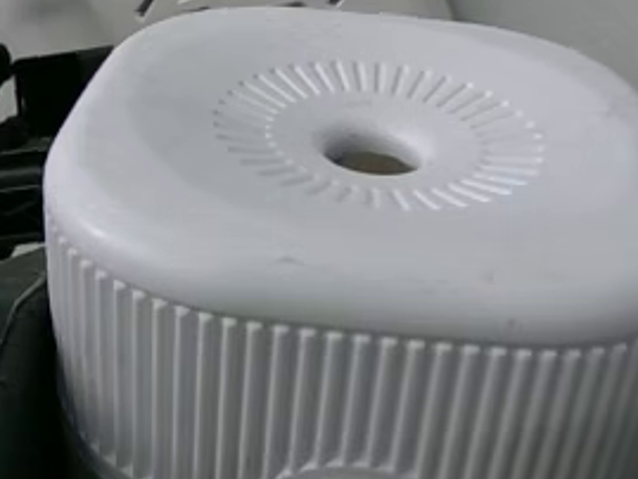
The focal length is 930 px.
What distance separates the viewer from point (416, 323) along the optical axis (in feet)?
0.21

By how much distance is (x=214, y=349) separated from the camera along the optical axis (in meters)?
0.07

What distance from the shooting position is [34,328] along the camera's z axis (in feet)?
0.26

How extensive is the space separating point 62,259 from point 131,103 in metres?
0.02

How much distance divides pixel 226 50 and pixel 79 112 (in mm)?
23

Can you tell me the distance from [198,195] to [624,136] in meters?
0.04

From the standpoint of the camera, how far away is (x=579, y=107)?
0.09 m

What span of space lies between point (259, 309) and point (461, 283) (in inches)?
0.55

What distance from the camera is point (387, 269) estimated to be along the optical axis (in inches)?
2.57

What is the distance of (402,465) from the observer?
6.9 centimetres

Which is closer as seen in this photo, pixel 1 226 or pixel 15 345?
pixel 15 345

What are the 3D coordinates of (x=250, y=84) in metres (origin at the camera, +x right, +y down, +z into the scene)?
(-0.007, -0.016, 0.092)

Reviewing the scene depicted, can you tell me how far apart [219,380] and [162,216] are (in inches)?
0.49

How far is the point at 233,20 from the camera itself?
4.09 inches

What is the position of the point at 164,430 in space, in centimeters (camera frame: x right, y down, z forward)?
(-1.2, 1.4, 7.0)

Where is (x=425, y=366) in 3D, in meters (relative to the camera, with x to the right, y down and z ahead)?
(0.007, 0.009, 0.066)

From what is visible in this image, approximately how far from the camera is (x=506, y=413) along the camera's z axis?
6.8 cm

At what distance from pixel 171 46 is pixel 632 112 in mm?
47

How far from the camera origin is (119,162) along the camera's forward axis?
7.2 cm
